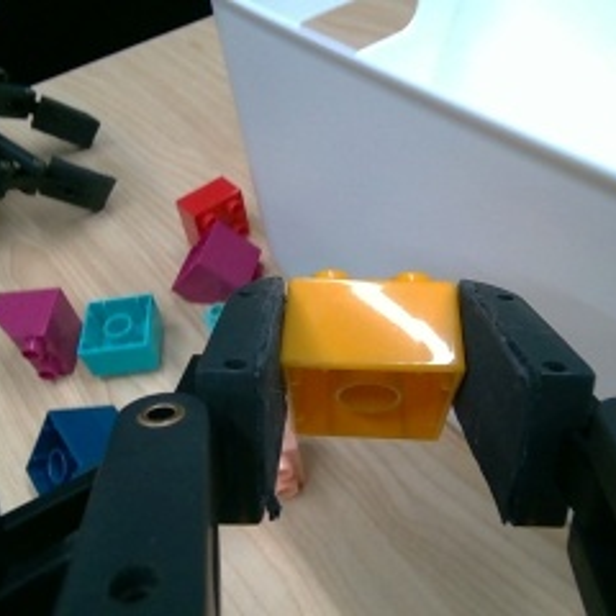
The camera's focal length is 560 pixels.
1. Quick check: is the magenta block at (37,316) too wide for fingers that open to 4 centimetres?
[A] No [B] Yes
A
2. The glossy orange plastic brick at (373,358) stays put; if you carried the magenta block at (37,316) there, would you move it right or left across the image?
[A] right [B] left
A
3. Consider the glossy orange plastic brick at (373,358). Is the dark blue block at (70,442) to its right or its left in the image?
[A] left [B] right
A
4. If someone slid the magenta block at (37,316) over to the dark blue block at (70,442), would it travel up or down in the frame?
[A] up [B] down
B
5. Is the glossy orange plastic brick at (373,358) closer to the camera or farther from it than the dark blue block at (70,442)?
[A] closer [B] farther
A
